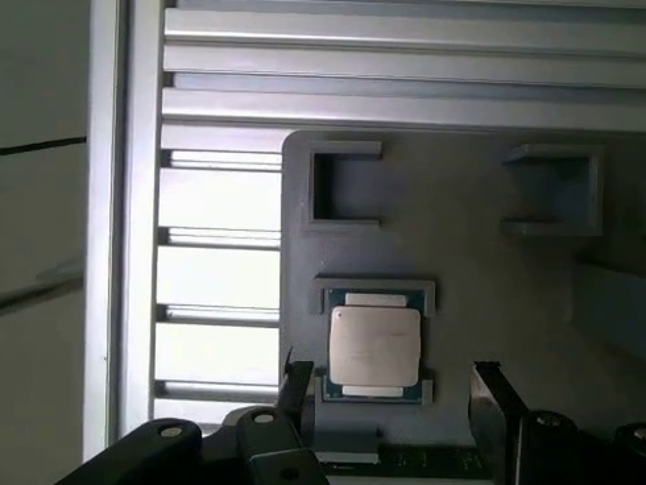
the surface at (169, 65) camera depth:
0.263 m
the cpu at (379, 348) range from camera:
0.244 m
range to the surface at (591, 398):
0.253 m
farther of the grey tray at (458, 281) and the surface at (9, 194):
the surface at (9, 194)
the surface at (583, 393) camera range:
0.253 m
measured distance the cpu at (379, 348) to the grey tray at (458, 281):
0.051 m
the surface at (446, 258) distance from viewpoint:
0.253 m
